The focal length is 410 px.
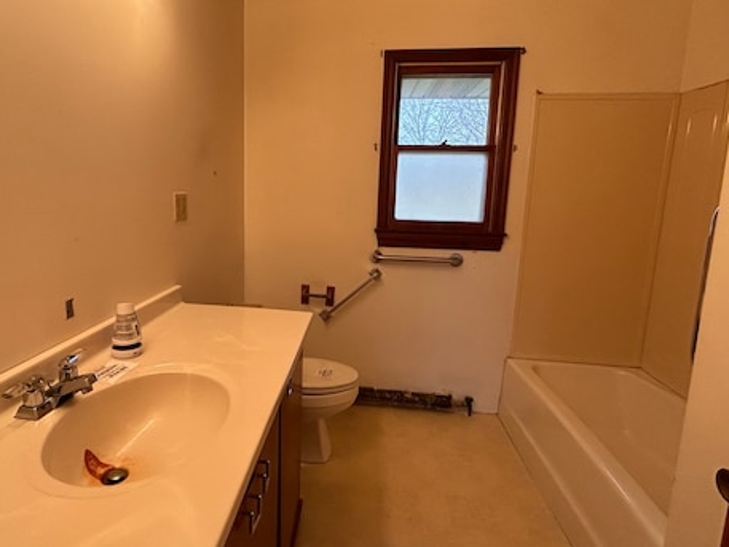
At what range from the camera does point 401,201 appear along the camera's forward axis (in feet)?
7.68

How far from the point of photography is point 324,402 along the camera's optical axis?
1815 millimetres

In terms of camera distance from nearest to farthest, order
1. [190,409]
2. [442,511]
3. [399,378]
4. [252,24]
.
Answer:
[190,409] → [442,511] → [252,24] → [399,378]

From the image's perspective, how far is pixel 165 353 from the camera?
1073 mm

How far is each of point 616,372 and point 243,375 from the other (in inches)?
85.9

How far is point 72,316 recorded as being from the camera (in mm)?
956

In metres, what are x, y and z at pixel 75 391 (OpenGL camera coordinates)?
(-0.61, -0.25, -0.81)

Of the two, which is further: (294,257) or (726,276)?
(294,257)

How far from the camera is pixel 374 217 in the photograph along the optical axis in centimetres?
234

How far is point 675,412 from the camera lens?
2.17 metres

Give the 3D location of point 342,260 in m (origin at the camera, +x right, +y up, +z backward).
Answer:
(-0.15, 0.08, -2.39)

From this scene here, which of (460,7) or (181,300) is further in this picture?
(460,7)

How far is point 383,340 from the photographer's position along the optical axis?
2.49 metres

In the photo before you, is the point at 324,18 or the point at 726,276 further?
the point at 324,18

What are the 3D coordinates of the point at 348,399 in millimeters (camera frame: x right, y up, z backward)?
(-90, -562, -1895)

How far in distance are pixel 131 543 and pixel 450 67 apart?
231cm

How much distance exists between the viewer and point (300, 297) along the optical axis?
245 cm

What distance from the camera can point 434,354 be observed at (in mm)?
2498

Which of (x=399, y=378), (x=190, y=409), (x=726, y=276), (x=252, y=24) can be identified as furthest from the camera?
(x=399, y=378)

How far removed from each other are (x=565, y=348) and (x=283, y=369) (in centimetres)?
192

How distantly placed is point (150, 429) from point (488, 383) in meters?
1.99

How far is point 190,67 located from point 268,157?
79 cm

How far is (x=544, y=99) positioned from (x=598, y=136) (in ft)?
1.07
